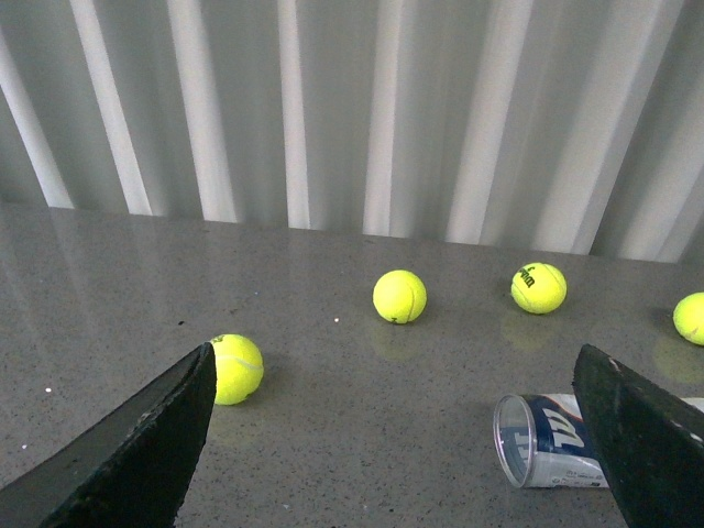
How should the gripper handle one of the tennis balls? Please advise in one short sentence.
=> Center the ball between the fingers and close them gently so that it does not roll away.
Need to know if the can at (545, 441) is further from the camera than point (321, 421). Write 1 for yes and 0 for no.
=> 0
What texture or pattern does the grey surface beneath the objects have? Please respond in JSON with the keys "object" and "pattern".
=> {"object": "grey surface", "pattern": "speckled"}
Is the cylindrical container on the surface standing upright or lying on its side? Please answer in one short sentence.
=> The cylindrical container is lying on its side.
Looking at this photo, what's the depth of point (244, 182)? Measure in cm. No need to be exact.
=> 75 centimetres.
